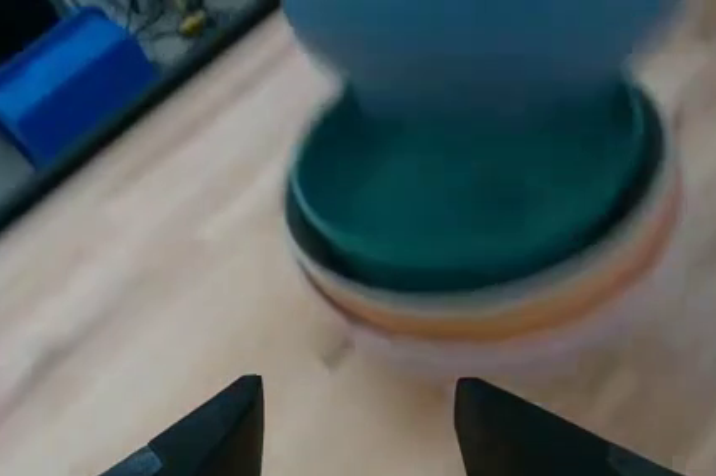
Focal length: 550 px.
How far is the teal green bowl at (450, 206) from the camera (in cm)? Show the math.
Physical span ≈ 13.7 cm
Edges: (294, 194), (628, 182)
Span in pixels = sqrt((628 - 294)^2 + (194 - 182)^2) = 334 px
Distance = focal length * physical span / span in pixels = 550 * 13.7 / 334 = 22.6 cm
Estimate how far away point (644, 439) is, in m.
0.268
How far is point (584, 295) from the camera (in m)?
0.205
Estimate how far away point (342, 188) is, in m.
0.265
